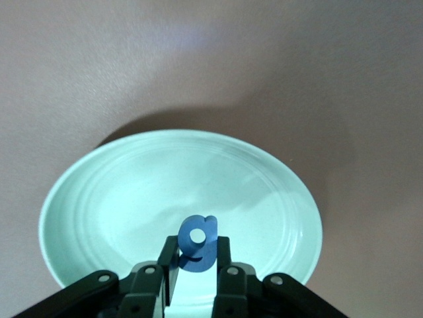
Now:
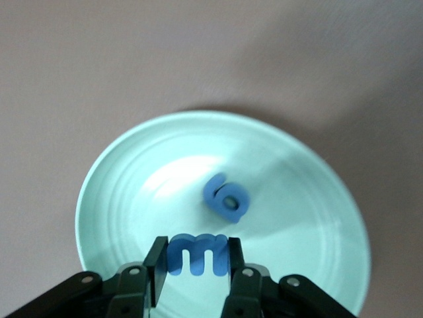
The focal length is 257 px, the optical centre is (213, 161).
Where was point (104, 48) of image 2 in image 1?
[43, 36]
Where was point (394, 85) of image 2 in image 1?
[353, 96]
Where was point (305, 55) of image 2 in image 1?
[280, 63]
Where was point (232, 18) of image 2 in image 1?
[206, 16]
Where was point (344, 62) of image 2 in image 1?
[315, 73]
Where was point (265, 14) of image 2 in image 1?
[243, 15]
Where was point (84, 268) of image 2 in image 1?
[56, 277]
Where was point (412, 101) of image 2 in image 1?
[365, 111]
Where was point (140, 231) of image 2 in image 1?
[110, 232]
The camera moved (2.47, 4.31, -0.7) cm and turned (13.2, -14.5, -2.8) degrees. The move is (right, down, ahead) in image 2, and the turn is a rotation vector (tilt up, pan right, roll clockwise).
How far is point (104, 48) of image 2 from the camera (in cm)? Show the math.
Same point in image 1: (43, 36)
Lens distortion: small
Without the rotation = (43, 36) rotated by (-13.2, 14.5, 2.8) degrees = (137, 107)
Disparity in y = 107 - 48 = 59 px
Pixels from centre = 107 - 161 = -54 px
Depth = (focal length × move down - pixels from centre × move ahead) / disparity = (257 × 4.31 - (-54) × (-0.7)) / 59 = (1107.67 - 37.8) / 59 = 1069.87 / 59 = 18.1 cm
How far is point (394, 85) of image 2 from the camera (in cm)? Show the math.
Same point in image 1: (353, 96)
Lens distortion: small
Without the rotation = (353, 96) rotated by (-13.2, 14.5, 2.8) degrees = (449, 160)
Disparity in y = 160 - 85 = 75 px
Pixels from centre = 160 - 161 = -1 px
Depth = (focal length × move down - pixels from centre × move ahead) / disparity = (257 × 4.31 - (-1) × (-0.7)) / 75 = (1107.67 - 0.7) / 75 = 1106.97 / 75 = 14.8 cm
